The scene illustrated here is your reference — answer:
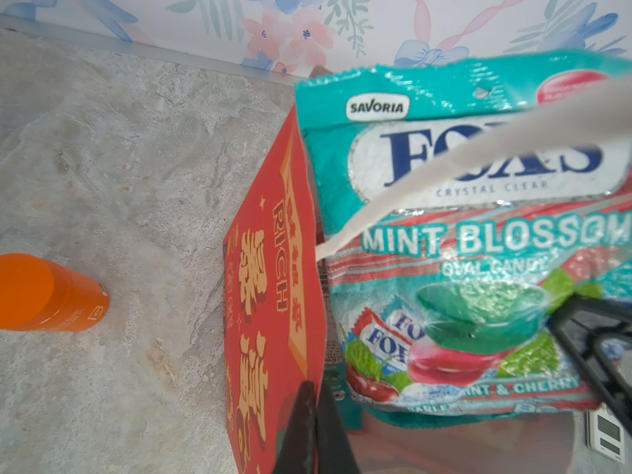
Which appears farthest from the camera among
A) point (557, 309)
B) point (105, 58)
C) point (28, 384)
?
point (105, 58)

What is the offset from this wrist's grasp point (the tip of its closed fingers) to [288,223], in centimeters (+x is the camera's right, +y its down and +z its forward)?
(-1.2, -5.8, 1.7)

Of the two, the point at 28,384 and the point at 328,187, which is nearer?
the point at 328,187

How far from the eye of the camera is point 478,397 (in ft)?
0.411

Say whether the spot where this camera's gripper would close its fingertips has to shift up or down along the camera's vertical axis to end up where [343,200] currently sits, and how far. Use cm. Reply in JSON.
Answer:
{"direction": "up", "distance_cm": 6.6}

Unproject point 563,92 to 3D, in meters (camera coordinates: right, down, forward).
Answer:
(0.094, -0.051, 0.100)

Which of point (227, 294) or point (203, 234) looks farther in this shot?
point (203, 234)

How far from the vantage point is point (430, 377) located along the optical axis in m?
0.122

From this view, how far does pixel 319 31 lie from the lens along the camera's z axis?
1.411 ft

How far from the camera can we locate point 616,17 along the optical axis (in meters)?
0.467

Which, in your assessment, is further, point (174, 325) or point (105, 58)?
point (105, 58)

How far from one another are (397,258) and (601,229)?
76 mm

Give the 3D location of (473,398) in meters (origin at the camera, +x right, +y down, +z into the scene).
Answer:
(0.076, 0.073, 0.126)

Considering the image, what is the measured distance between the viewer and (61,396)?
0.260 meters

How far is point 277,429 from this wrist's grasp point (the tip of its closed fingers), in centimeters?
3.4

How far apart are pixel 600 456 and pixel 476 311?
2.115 feet

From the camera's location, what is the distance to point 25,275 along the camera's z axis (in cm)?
19.5

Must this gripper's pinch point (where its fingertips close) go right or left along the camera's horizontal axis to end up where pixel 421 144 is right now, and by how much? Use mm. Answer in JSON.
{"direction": "right", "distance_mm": 42}

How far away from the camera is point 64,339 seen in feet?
0.898

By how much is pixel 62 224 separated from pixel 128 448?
0.236 metres

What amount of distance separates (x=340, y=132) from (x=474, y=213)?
61mm

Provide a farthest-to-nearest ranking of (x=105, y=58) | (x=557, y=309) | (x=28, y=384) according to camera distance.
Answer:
(x=105, y=58) → (x=28, y=384) → (x=557, y=309)

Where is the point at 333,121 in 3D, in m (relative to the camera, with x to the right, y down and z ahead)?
(0.007, -0.044, 0.110)

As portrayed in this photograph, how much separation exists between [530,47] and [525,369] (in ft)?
2.077

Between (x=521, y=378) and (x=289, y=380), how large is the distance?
0.106 meters

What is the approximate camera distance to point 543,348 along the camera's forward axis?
0.373ft

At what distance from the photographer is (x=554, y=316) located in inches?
4.16
